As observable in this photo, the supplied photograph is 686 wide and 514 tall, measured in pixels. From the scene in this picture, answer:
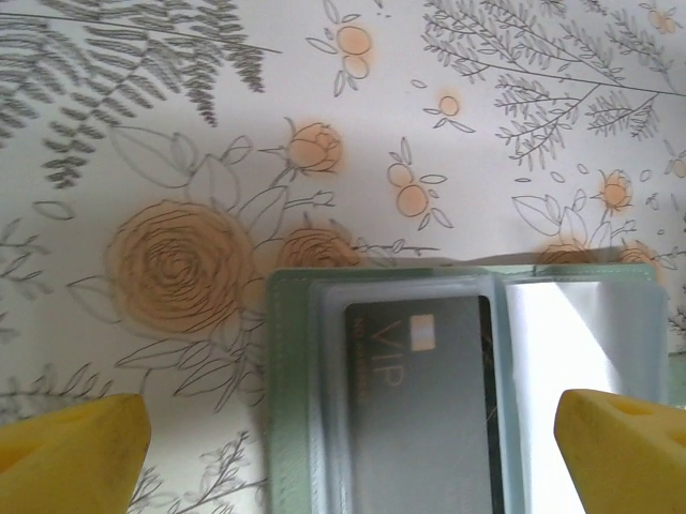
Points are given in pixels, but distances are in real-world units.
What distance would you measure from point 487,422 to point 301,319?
7.2cm

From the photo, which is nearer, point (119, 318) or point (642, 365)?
point (119, 318)

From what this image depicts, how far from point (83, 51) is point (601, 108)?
205 mm

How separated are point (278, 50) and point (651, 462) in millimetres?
145

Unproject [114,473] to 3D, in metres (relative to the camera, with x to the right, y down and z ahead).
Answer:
(-0.046, 0.042, 0.081)

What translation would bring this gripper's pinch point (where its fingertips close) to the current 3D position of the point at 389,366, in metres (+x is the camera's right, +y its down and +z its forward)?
(0.012, 0.000, 0.037)

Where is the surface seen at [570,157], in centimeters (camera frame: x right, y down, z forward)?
(9.7, -4.3, 17.9)

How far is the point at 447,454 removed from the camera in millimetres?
132

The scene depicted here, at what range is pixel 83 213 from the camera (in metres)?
0.115

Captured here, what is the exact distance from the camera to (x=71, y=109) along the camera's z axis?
116 millimetres

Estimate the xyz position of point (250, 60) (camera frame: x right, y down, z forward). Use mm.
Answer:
(-32, -64, 136)

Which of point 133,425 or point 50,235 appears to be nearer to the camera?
point 133,425

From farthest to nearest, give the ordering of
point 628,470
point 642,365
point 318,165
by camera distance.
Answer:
point 642,365 > point 318,165 > point 628,470

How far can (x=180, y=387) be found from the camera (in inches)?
4.65

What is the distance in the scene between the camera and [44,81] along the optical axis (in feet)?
0.377

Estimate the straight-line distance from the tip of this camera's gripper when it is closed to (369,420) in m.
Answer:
0.038

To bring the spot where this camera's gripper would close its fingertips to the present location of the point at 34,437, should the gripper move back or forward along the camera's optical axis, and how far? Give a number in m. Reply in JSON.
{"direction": "back", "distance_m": 0.022}

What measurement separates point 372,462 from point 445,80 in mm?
139

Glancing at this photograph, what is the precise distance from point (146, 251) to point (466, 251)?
0.356ft

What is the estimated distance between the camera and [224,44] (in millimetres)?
133

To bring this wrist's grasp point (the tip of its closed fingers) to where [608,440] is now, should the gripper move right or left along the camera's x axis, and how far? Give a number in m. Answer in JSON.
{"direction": "right", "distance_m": 0.047}

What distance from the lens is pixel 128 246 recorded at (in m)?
0.118

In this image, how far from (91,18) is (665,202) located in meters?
0.243

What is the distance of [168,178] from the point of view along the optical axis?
0.123 metres

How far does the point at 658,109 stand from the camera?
20.3cm

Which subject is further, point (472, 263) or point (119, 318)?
point (472, 263)

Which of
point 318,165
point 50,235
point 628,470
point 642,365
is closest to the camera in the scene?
point 628,470
